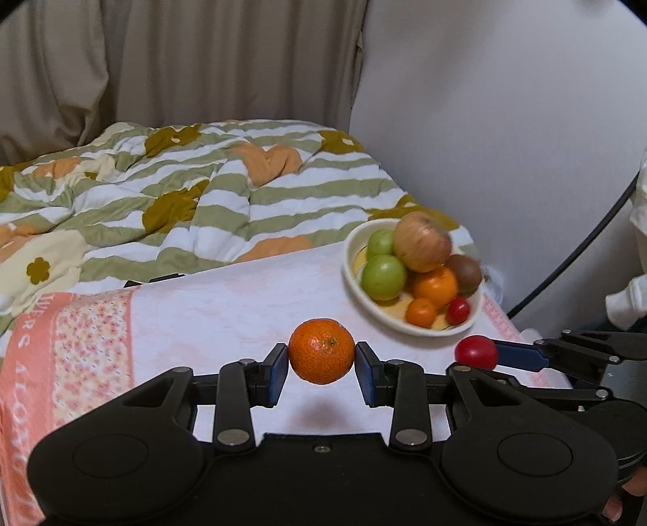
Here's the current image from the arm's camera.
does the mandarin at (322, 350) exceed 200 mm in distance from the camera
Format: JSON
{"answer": false}
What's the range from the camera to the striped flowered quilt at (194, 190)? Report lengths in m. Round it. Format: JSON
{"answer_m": 0.74}
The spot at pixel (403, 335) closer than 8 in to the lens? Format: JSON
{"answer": false}
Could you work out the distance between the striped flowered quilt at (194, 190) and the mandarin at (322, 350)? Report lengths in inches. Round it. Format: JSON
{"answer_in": 30}
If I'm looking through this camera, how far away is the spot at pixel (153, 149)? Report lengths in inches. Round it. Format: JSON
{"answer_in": 34}
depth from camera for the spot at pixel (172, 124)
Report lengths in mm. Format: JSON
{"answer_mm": 1120}
